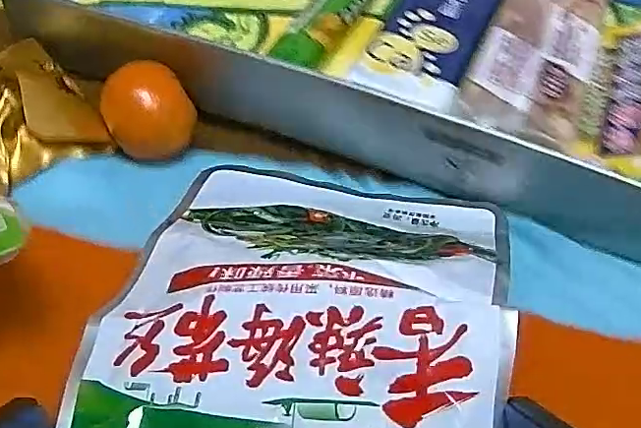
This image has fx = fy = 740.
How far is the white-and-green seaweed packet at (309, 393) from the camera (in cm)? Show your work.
True span ≈ 7.9 cm
Endpoints: (68, 385), (505, 401)
Apparent span = √((505 - 68)² + (401 - 385)²) = 437 px
Distance = focal length · true span / apparent span = 740 · 7.9 / 437 = 13.4 cm
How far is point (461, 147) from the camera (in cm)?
21.0
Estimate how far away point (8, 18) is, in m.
0.264
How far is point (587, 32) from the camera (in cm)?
24.0
